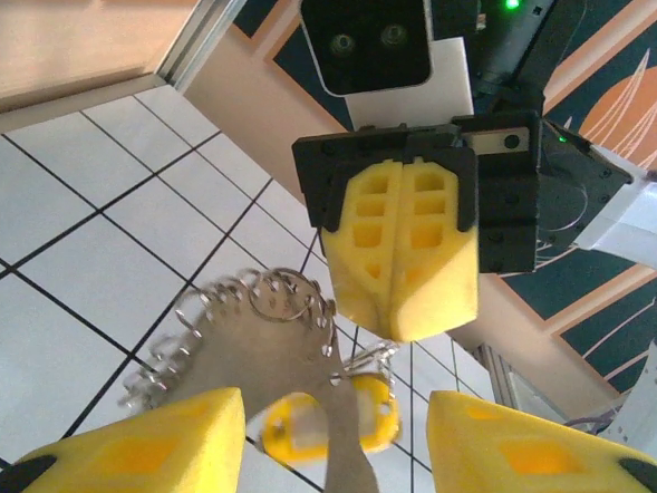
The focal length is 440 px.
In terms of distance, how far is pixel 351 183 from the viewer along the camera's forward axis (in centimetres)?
16.1

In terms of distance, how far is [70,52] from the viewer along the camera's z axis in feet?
1.431

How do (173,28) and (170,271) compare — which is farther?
(173,28)

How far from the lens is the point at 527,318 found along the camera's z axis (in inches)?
32.12

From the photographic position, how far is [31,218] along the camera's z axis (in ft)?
1.106

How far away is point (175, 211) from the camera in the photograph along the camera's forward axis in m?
0.461

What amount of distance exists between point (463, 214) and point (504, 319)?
0.756 m

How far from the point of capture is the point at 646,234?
0.280 meters

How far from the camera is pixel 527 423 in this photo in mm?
75

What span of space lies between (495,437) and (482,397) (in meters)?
0.690

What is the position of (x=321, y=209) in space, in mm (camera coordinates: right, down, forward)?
(-3, -17, 201)

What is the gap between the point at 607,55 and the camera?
599 millimetres

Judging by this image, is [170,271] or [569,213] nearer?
[569,213]

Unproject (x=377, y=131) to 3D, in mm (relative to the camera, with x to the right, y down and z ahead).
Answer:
(21, -48, 185)

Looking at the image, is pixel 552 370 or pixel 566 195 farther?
pixel 552 370

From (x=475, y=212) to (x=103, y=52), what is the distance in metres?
0.505

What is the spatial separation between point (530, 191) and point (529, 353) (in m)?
0.768

